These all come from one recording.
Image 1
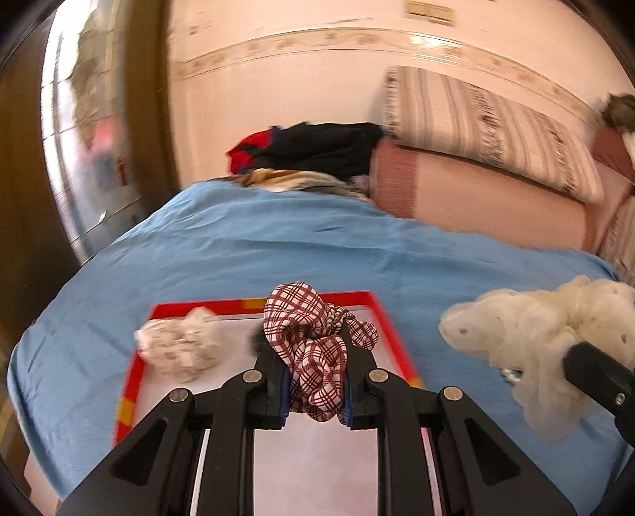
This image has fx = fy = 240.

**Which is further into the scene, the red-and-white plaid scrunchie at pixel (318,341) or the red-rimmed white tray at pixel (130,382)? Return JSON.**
{"result": "red-rimmed white tray"}

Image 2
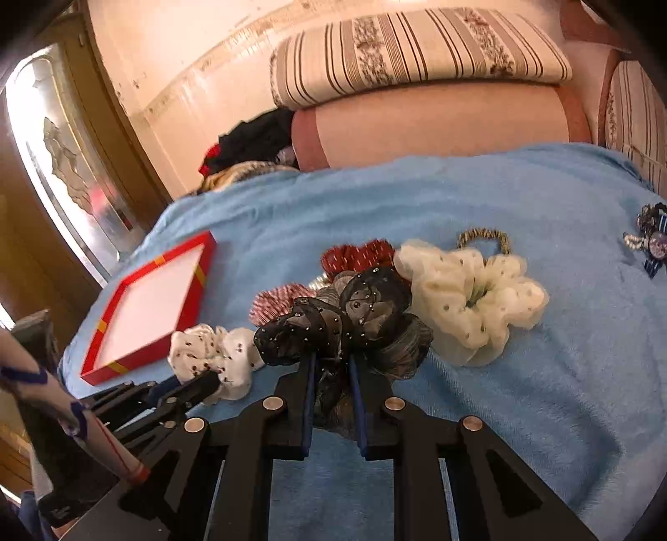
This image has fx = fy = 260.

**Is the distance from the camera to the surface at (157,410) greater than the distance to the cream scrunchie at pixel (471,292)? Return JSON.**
{"result": false}

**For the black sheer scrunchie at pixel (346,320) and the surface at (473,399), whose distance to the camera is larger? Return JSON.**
{"result": "surface at (473,399)"}

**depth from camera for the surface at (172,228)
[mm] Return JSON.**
{"result_mm": 640}

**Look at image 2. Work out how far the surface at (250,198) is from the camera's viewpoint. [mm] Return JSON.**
{"result_mm": 565}

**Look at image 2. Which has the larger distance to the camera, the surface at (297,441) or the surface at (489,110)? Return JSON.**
{"result": "surface at (489,110)"}

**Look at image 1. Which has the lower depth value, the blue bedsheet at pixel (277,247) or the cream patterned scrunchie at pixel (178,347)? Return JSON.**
{"result": "cream patterned scrunchie"}

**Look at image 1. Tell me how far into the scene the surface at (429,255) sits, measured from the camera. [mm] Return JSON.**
{"result_mm": 374}

